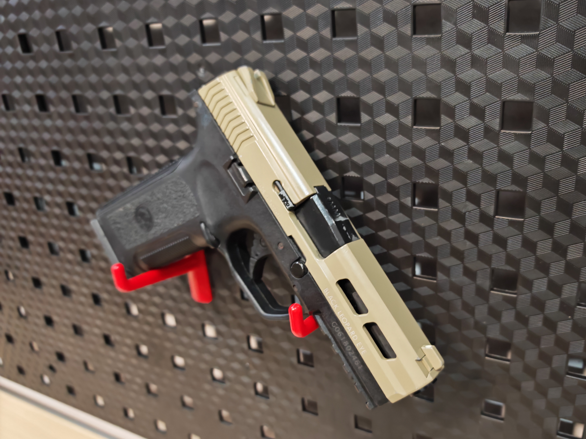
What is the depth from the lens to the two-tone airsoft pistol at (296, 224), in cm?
25.2
